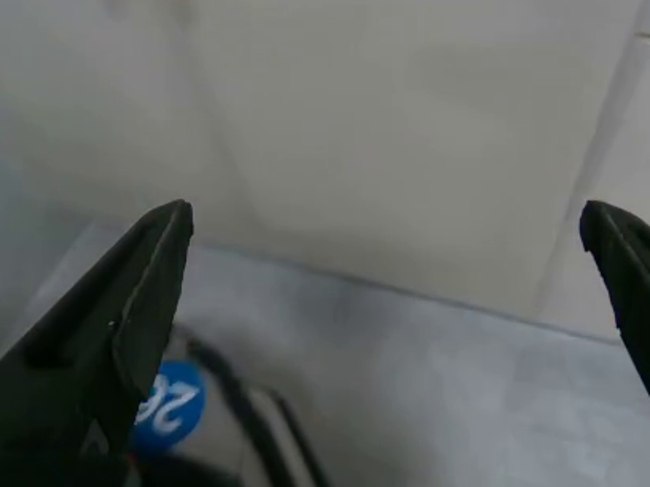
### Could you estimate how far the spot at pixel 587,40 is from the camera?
36.0cm

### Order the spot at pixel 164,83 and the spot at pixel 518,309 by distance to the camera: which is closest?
the spot at pixel 164,83

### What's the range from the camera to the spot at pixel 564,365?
75.6cm

